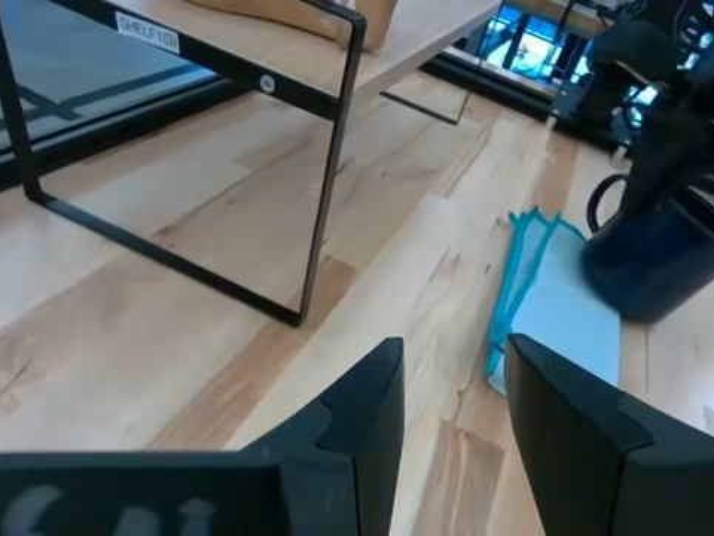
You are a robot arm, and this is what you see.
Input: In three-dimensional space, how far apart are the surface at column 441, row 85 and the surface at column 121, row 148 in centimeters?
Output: Close to 46.4 centimeters.
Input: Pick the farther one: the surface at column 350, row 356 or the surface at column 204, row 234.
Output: The surface at column 204, row 234 is deeper.
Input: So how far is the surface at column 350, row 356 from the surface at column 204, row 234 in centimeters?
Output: About 13.9 centimeters, straight-line.
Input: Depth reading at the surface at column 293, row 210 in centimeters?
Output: It's roughly 39.1 centimeters from the lens.
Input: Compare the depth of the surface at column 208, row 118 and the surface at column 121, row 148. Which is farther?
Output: The surface at column 208, row 118 is farther.
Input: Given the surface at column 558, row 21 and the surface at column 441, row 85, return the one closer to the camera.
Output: The surface at column 441, row 85 is closest.
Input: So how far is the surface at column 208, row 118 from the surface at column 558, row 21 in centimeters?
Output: Straight line: 168.0 centimeters.
